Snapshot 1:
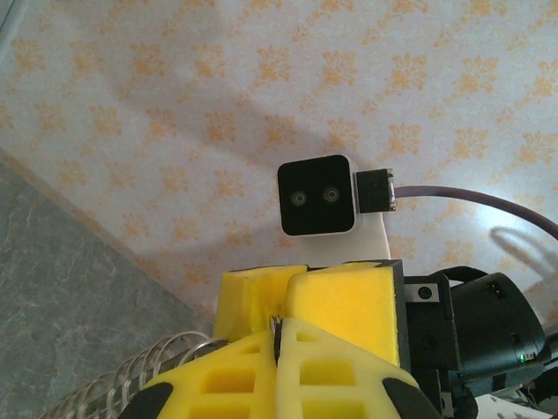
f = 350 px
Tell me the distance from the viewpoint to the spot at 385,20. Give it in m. 0.459 meters
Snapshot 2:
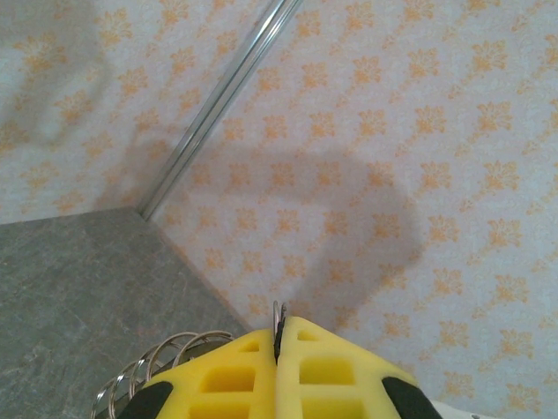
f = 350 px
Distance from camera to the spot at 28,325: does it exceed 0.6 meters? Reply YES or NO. NO
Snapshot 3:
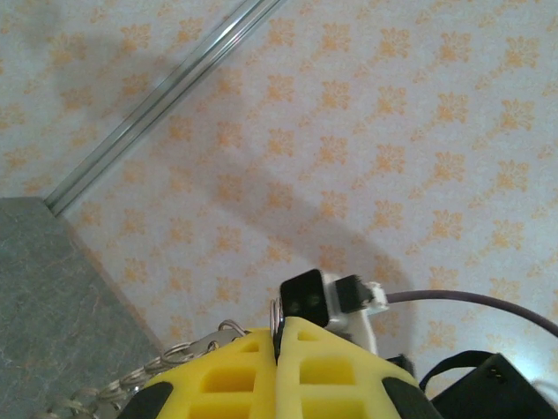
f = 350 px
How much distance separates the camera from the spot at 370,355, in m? 0.072 meters
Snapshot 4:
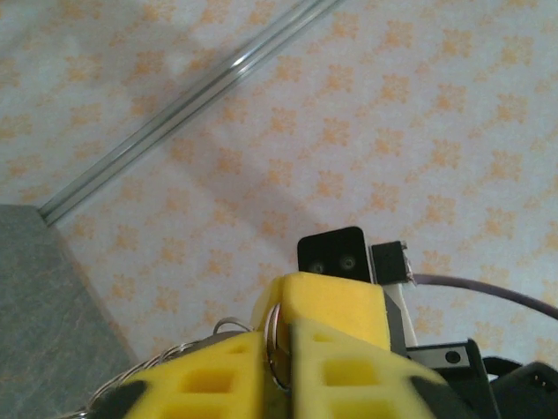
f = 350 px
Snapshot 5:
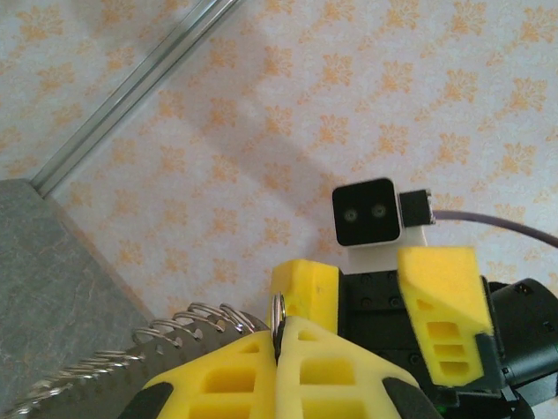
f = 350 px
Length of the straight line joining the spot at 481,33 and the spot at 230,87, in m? 0.389 meters
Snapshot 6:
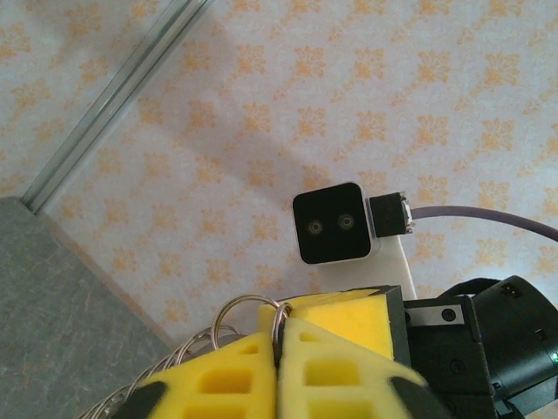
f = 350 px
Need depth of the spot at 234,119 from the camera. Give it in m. 0.585 meters
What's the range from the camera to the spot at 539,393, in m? 0.205 meters
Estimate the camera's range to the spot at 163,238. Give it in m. 0.645 meters
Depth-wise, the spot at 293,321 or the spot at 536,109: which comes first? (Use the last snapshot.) The spot at 293,321
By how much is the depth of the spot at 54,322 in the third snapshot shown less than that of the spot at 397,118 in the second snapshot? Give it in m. 0.124 meters
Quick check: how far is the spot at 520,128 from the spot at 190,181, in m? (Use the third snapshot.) 0.554 meters
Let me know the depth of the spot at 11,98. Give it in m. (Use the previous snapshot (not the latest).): 0.428 meters
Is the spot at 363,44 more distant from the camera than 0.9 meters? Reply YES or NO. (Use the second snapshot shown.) NO
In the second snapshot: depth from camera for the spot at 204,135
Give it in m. 0.729 meters
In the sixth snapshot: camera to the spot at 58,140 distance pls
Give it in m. 0.585 meters
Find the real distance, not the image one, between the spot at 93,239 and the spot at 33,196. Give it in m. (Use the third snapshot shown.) 0.129 meters
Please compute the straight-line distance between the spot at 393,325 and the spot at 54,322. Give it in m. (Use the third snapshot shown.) 0.531 meters
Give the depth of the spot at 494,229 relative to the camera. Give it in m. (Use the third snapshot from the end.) 0.572 meters
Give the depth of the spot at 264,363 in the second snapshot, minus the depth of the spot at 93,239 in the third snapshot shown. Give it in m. -0.608 meters
